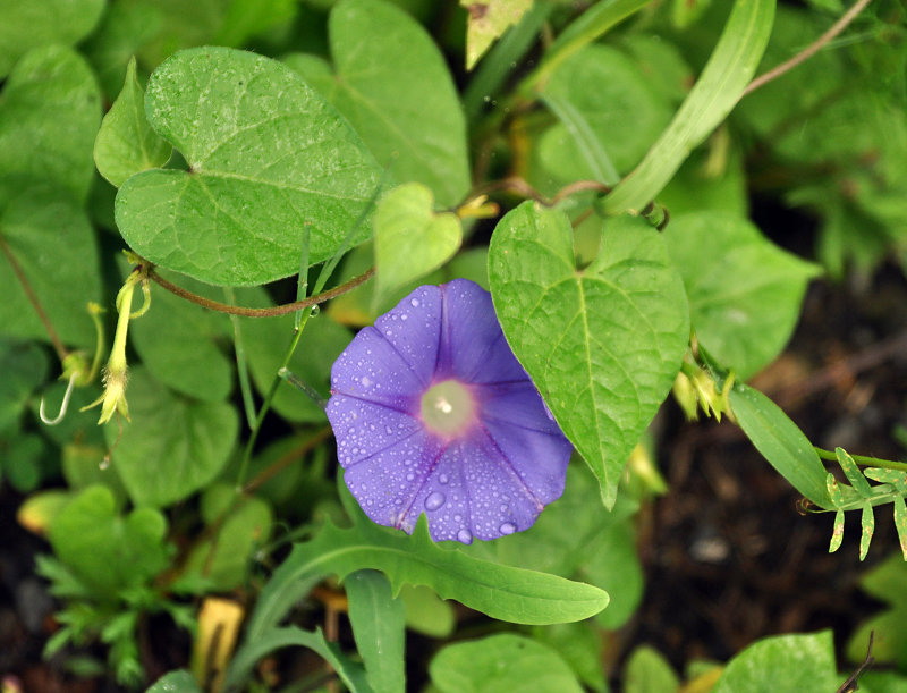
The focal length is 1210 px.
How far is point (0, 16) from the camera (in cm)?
31.9
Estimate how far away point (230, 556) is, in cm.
35.1
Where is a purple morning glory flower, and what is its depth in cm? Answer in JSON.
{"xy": [443, 420], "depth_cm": 31.1}
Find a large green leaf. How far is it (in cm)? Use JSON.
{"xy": [423, 571], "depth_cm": 28.2}
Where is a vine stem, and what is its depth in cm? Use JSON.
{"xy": [259, 311], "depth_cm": 28.2}
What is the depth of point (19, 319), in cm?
31.8
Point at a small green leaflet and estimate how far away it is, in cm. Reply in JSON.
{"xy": [591, 327], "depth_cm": 28.0}
